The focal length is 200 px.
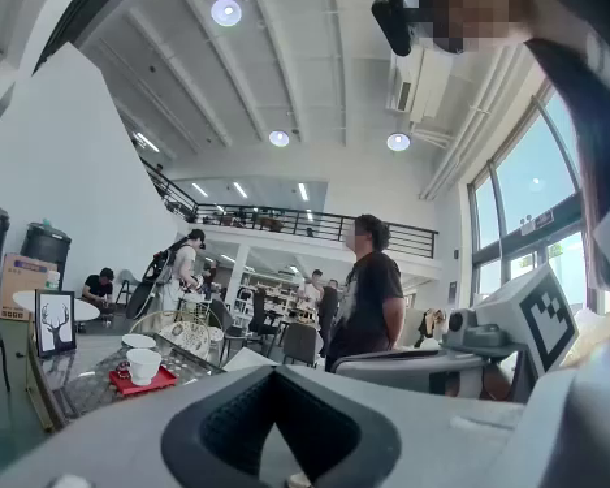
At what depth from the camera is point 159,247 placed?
11.326 ft

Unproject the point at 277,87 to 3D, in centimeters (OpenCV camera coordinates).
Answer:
(-53.9, -399.0, 435.3)

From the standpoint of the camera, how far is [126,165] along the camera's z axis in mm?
2485

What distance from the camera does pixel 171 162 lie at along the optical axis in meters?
6.423

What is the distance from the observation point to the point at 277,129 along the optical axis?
18.307ft

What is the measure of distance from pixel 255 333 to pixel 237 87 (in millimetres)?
5740

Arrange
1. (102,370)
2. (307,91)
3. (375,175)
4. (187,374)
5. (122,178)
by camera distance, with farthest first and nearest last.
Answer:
(375,175) → (307,91) → (122,178) → (187,374) → (102,370)

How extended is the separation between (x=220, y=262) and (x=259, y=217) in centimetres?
204.0

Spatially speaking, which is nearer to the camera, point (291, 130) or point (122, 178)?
point (122, 178)

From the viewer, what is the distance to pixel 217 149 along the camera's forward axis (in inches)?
243.78

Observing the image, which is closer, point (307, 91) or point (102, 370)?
point (102, 370)

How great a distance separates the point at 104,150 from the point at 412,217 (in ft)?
21.912

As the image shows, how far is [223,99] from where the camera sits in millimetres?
4610

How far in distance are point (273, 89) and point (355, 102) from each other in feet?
6.682

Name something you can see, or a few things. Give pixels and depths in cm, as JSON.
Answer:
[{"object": "cup", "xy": [146, 366], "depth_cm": 36.6}]

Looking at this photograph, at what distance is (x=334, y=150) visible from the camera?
18.721 feet

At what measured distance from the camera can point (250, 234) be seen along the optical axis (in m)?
5.374

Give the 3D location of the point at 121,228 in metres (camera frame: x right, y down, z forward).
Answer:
(-3.133, -0.372, 2.527)
